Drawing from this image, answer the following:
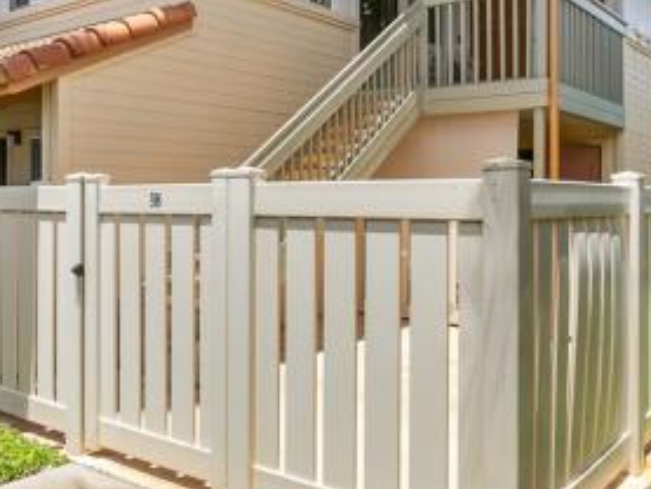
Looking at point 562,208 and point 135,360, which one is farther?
point 135,360

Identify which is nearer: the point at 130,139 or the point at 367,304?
the point at 367,304

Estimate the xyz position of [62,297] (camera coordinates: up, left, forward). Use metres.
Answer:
(-0.32, 1.59, 4.59)

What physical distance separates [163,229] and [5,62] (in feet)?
14.6

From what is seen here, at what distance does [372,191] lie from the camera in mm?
3318

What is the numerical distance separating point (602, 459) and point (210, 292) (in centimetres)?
207

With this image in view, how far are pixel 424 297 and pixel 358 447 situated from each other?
77 centimetres

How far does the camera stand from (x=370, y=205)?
3.32 metres

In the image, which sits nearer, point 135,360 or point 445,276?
point 445,276

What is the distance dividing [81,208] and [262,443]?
1766 millimetres

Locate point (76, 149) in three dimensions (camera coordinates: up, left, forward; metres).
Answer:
(1.01, 2.67, 8.16)

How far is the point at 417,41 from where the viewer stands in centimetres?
1033

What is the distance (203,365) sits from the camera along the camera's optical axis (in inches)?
153

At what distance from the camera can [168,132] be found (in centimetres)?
913

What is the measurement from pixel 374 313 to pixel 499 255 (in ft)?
2.02

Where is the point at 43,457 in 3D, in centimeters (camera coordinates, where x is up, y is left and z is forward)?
(-125, 166, 448)

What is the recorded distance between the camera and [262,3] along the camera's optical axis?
394 inches

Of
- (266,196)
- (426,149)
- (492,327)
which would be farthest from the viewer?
(426,149)

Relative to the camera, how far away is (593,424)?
155 inches

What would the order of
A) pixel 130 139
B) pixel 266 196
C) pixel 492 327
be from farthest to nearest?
pixel 130 139, pixel 266 196, pixel 492 327

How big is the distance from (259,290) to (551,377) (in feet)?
4.25

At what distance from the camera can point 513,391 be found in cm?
295

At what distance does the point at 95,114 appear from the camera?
8.31 meters
